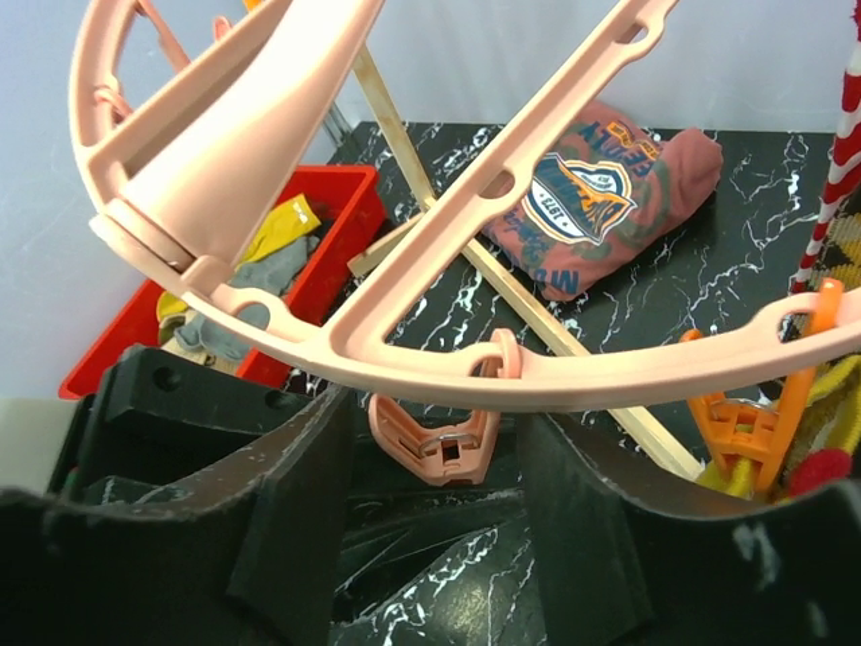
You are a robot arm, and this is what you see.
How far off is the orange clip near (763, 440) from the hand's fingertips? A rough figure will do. About 94 millimetres.
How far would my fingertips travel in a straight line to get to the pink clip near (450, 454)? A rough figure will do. About 22 millimetres.
